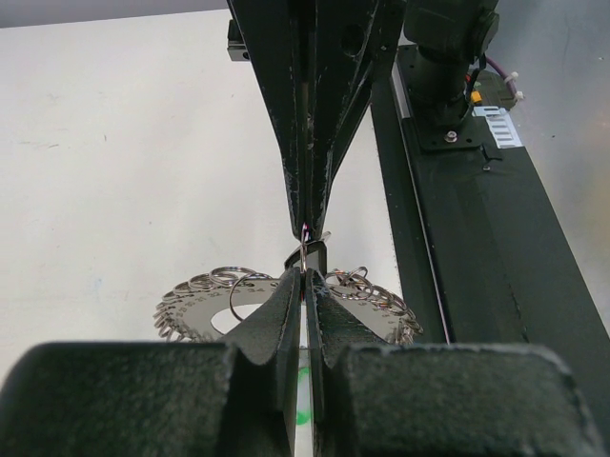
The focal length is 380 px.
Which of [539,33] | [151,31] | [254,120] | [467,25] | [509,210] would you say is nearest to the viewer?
[467,25]

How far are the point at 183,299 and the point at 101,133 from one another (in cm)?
40.6

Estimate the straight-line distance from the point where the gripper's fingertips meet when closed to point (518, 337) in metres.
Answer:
0.263

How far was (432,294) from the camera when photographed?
0.354 meters

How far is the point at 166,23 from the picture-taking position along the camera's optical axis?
23.96 inches

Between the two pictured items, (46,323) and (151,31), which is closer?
(46,323)

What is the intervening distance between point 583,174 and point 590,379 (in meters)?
0.222

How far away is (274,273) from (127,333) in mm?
148

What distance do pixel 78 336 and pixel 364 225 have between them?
0.298 metres

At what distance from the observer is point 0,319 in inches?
14.24

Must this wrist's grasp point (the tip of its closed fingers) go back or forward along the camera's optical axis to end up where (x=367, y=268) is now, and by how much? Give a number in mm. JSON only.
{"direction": "forward", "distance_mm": 218}

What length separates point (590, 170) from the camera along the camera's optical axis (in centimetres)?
40.6

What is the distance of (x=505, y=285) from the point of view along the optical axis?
0.346m

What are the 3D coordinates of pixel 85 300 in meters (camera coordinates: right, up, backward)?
(-0.220, -0.065, -0.367)

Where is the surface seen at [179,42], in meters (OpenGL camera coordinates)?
(-0.199, 0.300, -0.579)

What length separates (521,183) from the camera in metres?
0.403

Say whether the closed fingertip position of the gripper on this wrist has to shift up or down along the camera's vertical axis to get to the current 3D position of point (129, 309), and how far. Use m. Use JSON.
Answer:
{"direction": "down", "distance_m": 0.056}

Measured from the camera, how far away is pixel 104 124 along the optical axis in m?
0.496

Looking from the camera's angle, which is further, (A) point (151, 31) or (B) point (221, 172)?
(A) point (151, 31)

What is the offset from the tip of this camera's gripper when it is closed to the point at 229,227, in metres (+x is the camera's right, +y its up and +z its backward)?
(-0.082, 0.025, -0.251)

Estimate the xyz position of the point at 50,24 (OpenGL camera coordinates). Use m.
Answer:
(-0.470, 0.384, -0.677)

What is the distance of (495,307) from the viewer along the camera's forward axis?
337 millimetres

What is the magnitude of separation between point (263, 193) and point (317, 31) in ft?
1.007

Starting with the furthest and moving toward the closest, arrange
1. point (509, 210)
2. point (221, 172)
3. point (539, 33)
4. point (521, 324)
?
point (539, 33)
point (221, 172)
point (509, 210)
point (521, 324)

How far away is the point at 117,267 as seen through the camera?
384 millimetres

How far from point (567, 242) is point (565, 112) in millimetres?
187

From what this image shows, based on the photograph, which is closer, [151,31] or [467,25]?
[467,25]
